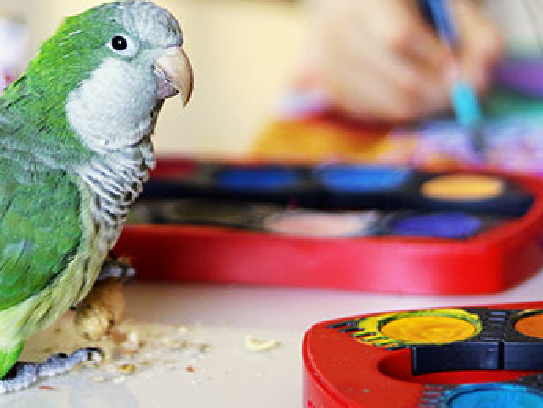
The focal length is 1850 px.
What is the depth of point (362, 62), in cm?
87.6
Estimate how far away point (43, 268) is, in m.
0.508
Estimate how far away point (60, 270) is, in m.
0.512
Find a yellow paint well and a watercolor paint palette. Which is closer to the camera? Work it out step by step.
Yellow paint well: pixel (421, 326), depth ≈ 51.8 cm
Watercolor paint palette: pixel (323, 227), depth ≈ 61.7 cm
Depths: 51.8 < 61.7
Closer to the camera: yellow paint well
